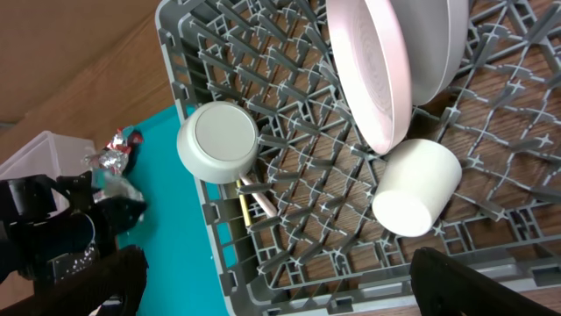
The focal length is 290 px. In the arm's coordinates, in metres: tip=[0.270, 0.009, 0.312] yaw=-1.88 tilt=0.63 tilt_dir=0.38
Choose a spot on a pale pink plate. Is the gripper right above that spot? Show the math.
Pale pink plate: at (365, 30)
Where the gripper would land: (371, 196)
Offset right in the image ≈ -0.001 m
Offset up in the image ≈ 0.178 m
Image right, in the arm's axes = (cos(yaw), sin(yaw)) = (cos(-1.88), sin(-1.88)) = (-0.304, -0.953)
Image up, in the arm's axes = (-sin(yaw), cos(yaw)) = (0.953, -0.304)
Move = offset right × image right + offset up × image up = -0.001 × (-0.304, -0.953) + 0.178 × (0.953, -0.304) = (0.170, -0.053) m
Target = tip + move = (0.270, 0.009) + (0.170, -0.053) = (0.440, -0.044) m
Distance to move = √(0.170² + (-0.053)²) = 0.178 m
Lined up (within 0.02 m)? 0.178 ≥ 0.02, so no
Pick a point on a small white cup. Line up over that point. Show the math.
Small white cup: at (422, 176)
Where the gripper would land: (371, 196)
Offset right in the image ≈ 0.051 m
Offset up in the image ≈ 0.022 m
Image right, in the arm's axes = (cos(yaw), sin(yaw)) = (cos(-1.88), sin(-1.88)) = (-0.304, -0.953)
Image up, in the arm's axes = (-sin(yaw), cos(yaw)) = (0.953, -0.304)
Move = offset right × image right + offset up × image up = 0.051 × (-0.304, -0.953) + 0.022 × (0.953, -0.304) = (0.005, -0.055) m
Target = tip + move = (0.270, 0.009) + (0.005, -0.055) = (0.275, -0.046) m
Distance to move = √(0.005² + (-0.055)²) = 0.055 m
Lined up before moving (within 0.02 m)? 0.055 ≥ 0.02, so no
